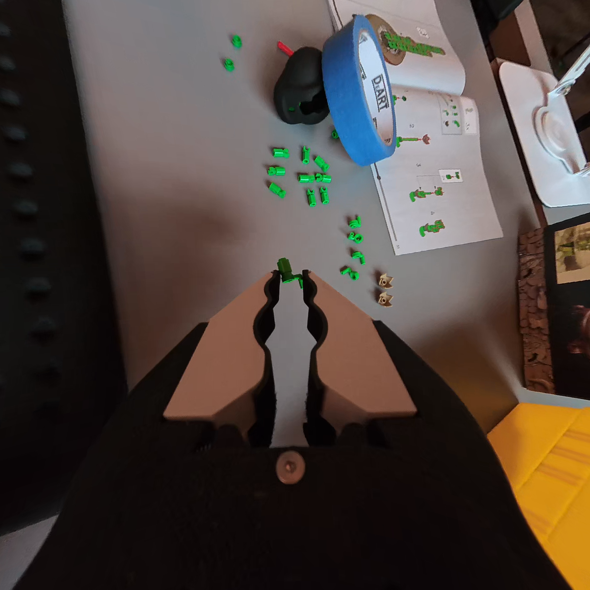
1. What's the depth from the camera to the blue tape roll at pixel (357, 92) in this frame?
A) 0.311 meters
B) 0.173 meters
B
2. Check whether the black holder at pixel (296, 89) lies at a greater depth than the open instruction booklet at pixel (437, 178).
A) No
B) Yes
A
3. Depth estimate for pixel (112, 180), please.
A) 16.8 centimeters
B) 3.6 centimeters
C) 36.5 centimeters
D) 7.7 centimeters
A
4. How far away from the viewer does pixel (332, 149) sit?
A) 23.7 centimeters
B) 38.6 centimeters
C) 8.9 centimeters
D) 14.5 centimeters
A
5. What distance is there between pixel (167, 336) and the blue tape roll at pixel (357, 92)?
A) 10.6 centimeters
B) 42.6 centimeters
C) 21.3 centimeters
C
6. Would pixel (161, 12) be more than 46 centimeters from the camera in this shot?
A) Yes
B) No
B
